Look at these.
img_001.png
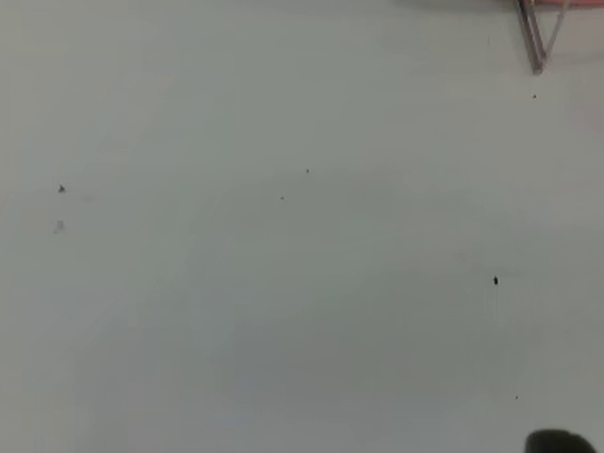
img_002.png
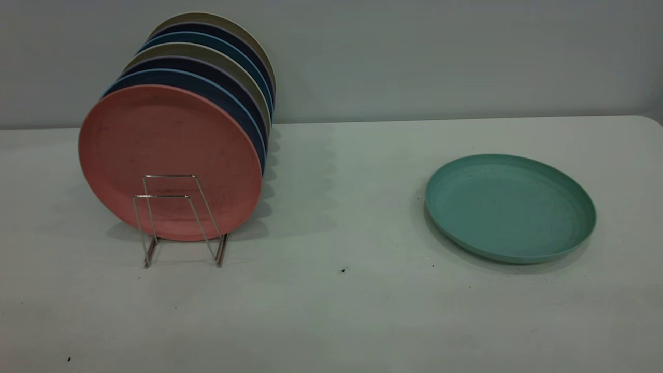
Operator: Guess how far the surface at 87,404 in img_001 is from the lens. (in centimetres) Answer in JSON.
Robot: {"result_cm": 45.7}
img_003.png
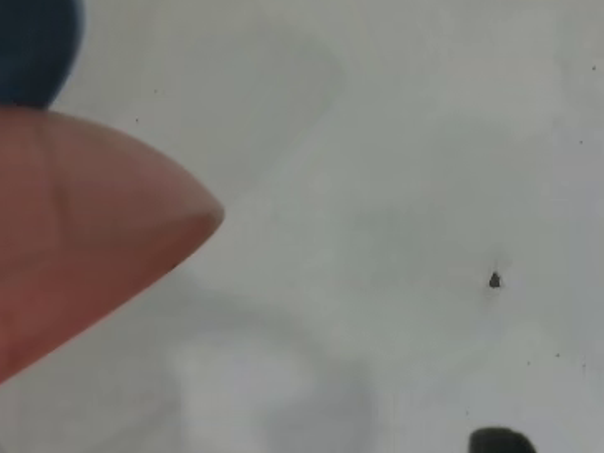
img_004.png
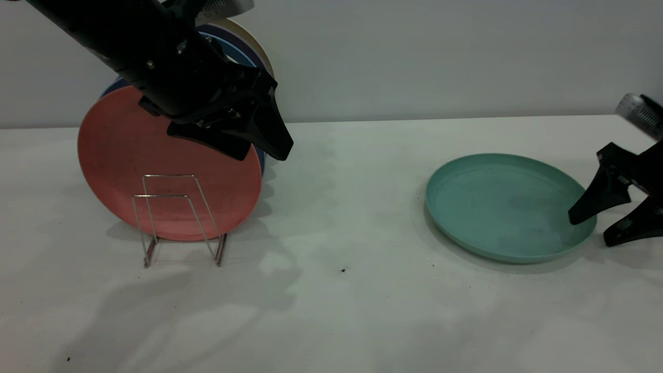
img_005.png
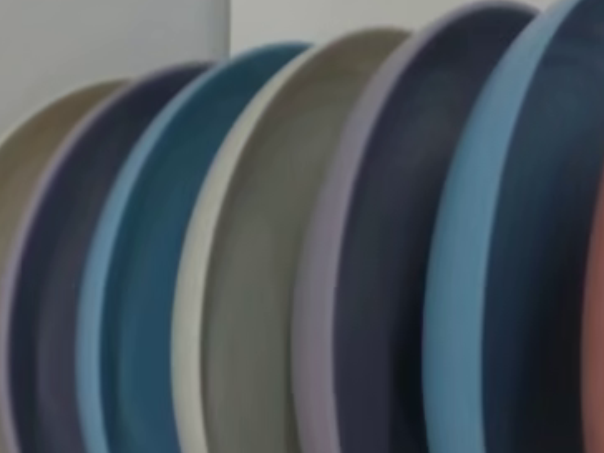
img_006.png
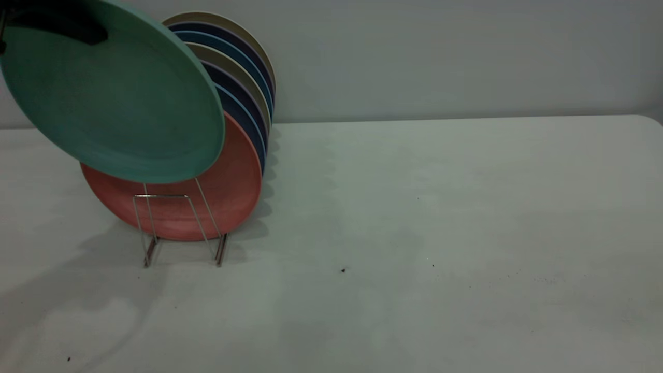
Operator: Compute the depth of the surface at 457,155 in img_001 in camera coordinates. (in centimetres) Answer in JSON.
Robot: {"result_cm": 50.8}
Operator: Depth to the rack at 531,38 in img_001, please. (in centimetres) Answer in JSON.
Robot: {"result_cm": 54.0}
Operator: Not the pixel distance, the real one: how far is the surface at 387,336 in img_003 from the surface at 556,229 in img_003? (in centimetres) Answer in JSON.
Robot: {"result_cm": 6.6}
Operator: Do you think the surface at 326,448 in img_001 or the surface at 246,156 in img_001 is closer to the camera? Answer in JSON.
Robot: {"result": "surface at 326,448 in img_001"}
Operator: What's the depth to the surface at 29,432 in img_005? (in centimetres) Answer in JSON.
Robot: {"result_cm": 30.0}
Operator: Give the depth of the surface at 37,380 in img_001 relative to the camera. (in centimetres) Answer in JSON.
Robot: {"result_cm": 46.4}
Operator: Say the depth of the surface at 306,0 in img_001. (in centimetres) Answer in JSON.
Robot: {"result_cm": 56.5}
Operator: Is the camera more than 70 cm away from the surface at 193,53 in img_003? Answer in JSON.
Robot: {"result": false}
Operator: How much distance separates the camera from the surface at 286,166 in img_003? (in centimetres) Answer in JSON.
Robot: {"result_cm": 29.0}
